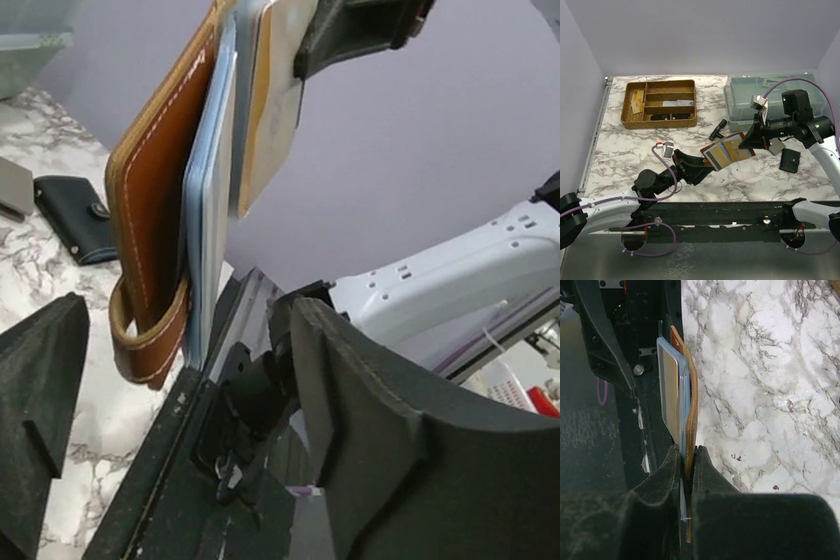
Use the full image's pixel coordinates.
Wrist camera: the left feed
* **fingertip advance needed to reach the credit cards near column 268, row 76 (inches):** 3.0
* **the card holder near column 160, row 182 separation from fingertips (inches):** 1.7
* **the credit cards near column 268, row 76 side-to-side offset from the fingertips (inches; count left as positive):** -1.0
